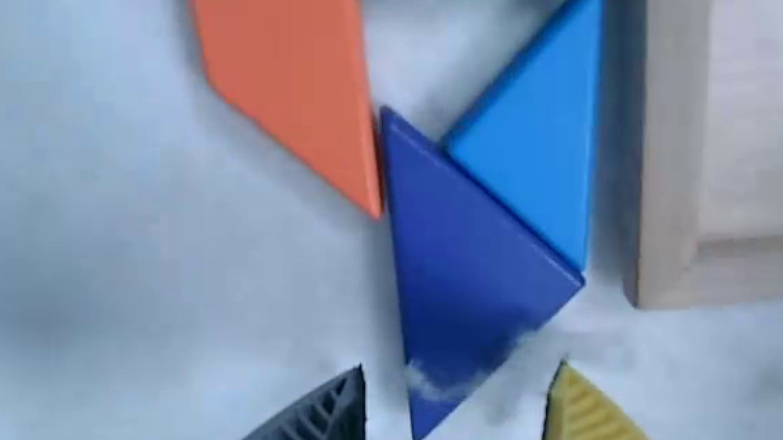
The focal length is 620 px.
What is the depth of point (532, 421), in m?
0.14
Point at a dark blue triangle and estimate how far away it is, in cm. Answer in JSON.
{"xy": [465, 273], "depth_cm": 11.4}
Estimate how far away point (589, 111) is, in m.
0.10
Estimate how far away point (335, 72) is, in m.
0.10
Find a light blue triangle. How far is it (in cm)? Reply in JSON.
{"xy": [541, 142], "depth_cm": 10.5}
